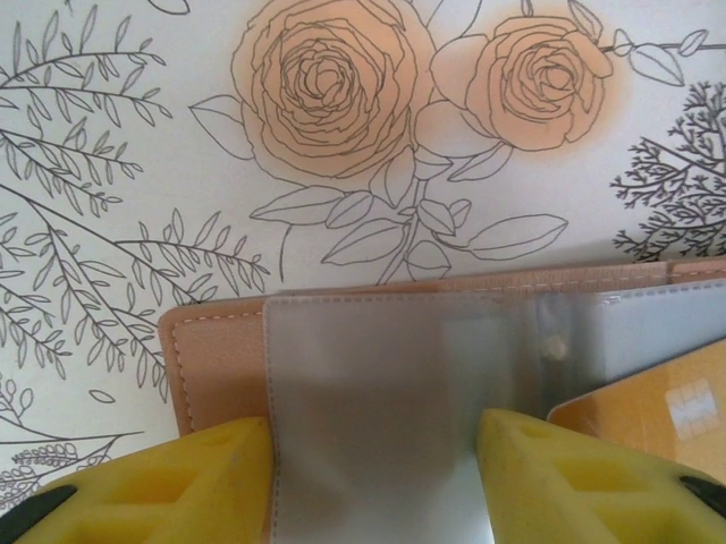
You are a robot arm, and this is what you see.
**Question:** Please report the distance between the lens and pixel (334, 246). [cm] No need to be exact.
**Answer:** about 9 cm

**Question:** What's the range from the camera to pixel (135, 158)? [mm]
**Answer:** about 91 mm

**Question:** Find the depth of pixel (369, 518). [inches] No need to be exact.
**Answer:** about 4 in

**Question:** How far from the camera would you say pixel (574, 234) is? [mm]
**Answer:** about 90 mm

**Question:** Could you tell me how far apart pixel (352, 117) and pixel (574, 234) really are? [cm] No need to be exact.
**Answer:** about 5 cm

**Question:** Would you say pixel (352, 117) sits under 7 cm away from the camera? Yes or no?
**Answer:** no

